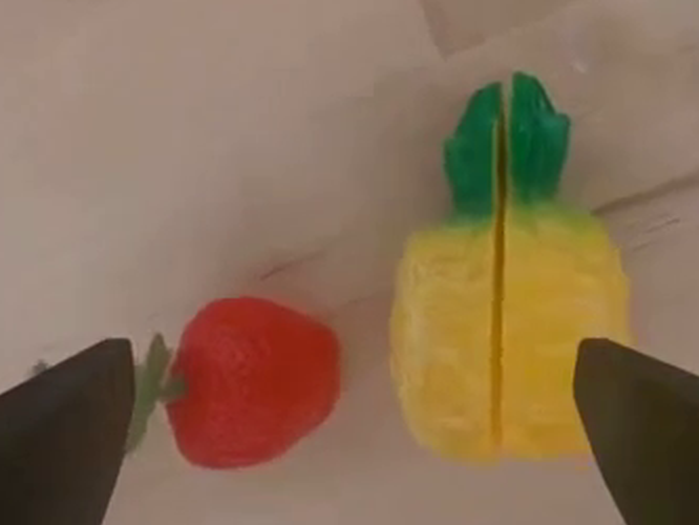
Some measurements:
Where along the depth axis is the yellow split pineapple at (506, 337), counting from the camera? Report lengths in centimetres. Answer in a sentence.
The yellow split pineapple at (506, 337) is at a depth of 12.8 centimetres.
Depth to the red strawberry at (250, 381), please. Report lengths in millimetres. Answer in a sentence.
Along the camera's viewing axis, the red strawberry at (250, 381) is 148 millimetres out.
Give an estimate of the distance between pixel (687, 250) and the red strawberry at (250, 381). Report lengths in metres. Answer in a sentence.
The 3D distance between pixel (687, 250) and the red strawberry at (250, 381) comes to 0.107 metres.
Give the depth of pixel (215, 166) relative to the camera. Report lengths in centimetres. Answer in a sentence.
From where the picture was taken, pixel (215, 166) is about 17.3 centimetres away.
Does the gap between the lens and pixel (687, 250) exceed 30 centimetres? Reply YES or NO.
NO
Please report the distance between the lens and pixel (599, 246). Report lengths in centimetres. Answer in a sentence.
Along the camera's viewing axis, pixel (599, 246) is 13.5 centimetres out.
